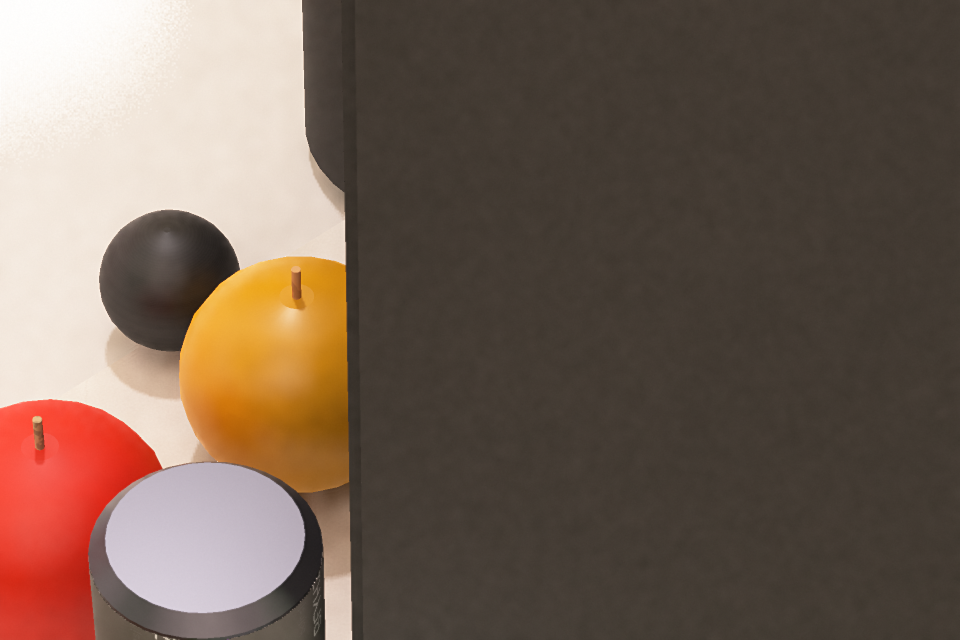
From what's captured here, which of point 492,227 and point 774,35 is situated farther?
point 492,227

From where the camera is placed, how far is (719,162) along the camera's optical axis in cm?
74.1

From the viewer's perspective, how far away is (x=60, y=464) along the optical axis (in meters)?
0.989

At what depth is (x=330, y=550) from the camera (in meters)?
1.052

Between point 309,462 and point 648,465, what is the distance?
0.793ft

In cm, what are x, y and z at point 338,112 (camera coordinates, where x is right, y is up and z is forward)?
(-4.1, 6.0, 112.0)

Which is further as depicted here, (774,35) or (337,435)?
(337,435)

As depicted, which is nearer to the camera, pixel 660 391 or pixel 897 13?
pixel 897 13

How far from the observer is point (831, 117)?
28.56 inches

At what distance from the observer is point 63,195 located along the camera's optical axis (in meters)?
1.150

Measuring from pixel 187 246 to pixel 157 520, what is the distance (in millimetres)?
209

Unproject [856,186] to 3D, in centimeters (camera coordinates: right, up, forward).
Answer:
(7.1, 2.5, 73.6)

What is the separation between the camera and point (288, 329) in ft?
3.372

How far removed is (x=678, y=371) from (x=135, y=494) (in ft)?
0.521

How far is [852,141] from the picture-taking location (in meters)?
0.728

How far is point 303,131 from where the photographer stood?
1171 mm

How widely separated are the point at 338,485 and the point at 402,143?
304 mm

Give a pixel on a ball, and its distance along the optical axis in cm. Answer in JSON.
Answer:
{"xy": [163, 275], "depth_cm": 107.5}
